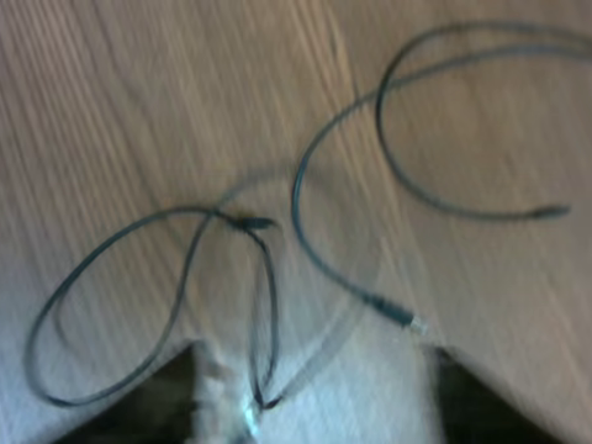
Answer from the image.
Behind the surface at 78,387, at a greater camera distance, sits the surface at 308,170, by 5.3 centimeters.
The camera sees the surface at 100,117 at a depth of 27.5 centimeters.
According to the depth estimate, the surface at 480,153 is 34.0 centimeters from the camera.
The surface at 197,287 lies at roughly 27.2 centimeters from the camera.
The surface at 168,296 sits 26.7 centimeters from the camera.
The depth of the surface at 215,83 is 29.6 centimeters.
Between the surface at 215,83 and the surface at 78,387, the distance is 21.9 centimeters.
